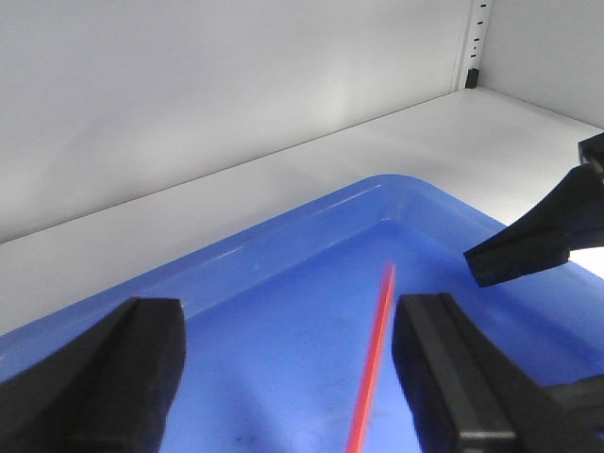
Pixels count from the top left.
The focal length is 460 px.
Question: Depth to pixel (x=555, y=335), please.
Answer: around 28.1 cm

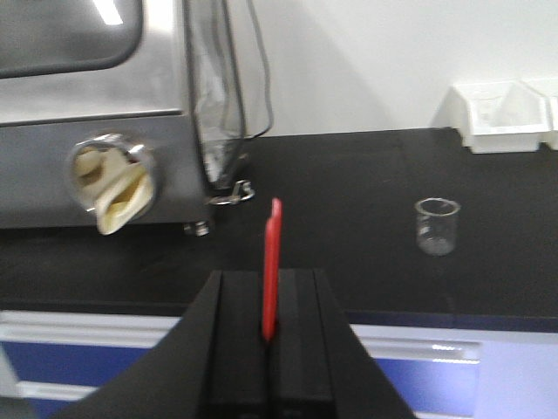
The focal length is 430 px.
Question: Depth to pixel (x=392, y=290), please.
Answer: around 59.8 cm

